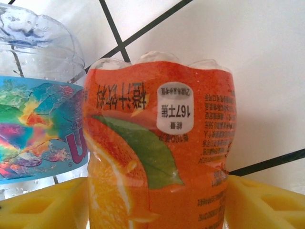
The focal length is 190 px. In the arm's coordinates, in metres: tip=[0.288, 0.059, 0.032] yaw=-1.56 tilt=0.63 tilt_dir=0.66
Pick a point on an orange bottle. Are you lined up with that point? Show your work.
Orange bottle: pixel (157, 157)
Spot straight below the gripper: (156, 185)
Error right in the picture: about 0.015 m
Error up in the picture: about 0.021 m
Picture right, in the arm's axes = (cos(yaw), sin(yaw)) = (cos(-1.56), sin(-1.56)) = (0.011, -1.000)
Picture up, in the arm's axes = (-sin(yaw), cos(yaw)) = (1.000, 0.011)
Move = error right * picture right + error up * picture up = 0.015 * (0.011, -1.000) + 0.021 * (1.000, 0.011) = (0.021, -0.015) m
Goal = tip + move = (0.288, 0.059) + (0.021, -0.015) = (0.309, 0.044) m
Length of the move = sqrt(0.021^2 + (-0.015)^2) = 0.026 m
Lined up (within 0.02 m)? 0.026 >= 0.02, so no
